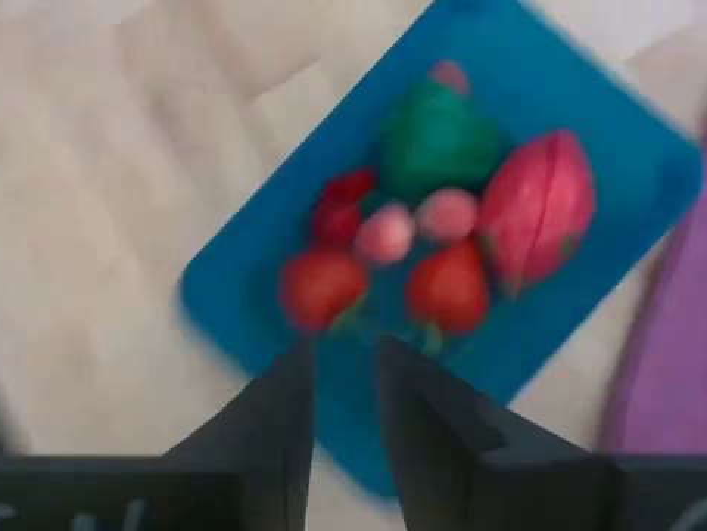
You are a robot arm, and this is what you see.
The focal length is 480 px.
Of the point at [413, 401] and the point at [315, 484], the more remote from the camera is the point at [315, 484].
A string stretched from the point at [447, 213] to the point at [413, 401] would measure 15.8 cm.
Of the point at [447, 497] and the point at [139, 67], the camera is closer to the point at [447, 497].
The point at [447, 213] sits 22.8 cm from the camera.
The point at [80, 339] lies at roughly 24.4 cm from the camera.
The camera is separated from the point at [554, 114] by 21.7 cm.
